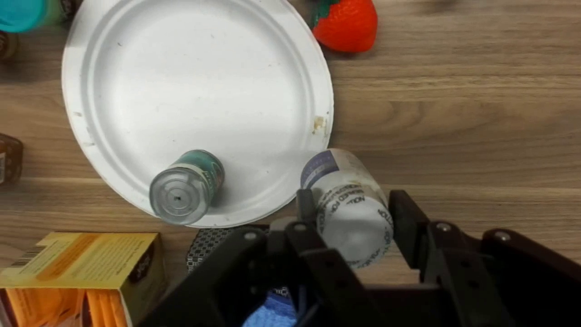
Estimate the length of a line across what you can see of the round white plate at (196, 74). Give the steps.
Real size ~ 21.8 cm
Edge pixels: (67, 113), (332, 113)
Size in the image = 332 - 67 = 265 px
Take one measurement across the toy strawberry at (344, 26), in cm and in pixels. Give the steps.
Real size ~ 4.4 cm
Edge pixels: (313, 26), (377, 26)
Size in the image = 377 - 313 = 64 px
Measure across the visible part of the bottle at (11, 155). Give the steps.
Real size ~ 4.3 cm
Edge pixels: (11, 137), (11, 182)
Size in the image = 182 - 137 = 45 px
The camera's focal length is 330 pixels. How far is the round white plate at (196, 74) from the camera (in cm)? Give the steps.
Distance = focal length * real size / size in the image = 330 * 21.8 / 265 = 27.1 cm
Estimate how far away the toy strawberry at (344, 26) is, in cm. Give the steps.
Distance = focal length * real size / size in the image = 330 * 4.4 / 64 = 22.7 cm
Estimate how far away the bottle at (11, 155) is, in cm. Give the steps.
Distance = focal length * real size / size in the image = 330 * 4.3 / 45 = 31.5 cm
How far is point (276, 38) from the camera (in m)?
0.262
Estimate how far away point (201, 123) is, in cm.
29.3
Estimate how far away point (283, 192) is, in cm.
29.7
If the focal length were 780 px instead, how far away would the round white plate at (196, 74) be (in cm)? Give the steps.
Distance = focal length * real size / size in the image = 780 * 21.8 / 265 = 64.2 cm
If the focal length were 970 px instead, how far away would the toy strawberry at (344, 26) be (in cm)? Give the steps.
Distance = focal length * real size / size in the image = 970 * 4.4 / 64 = 66.7 cm
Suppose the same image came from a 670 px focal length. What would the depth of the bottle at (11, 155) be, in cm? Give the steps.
Distance = focal length * real size / size in the image = 670 * 4.3 / 45 = 64.0 cm
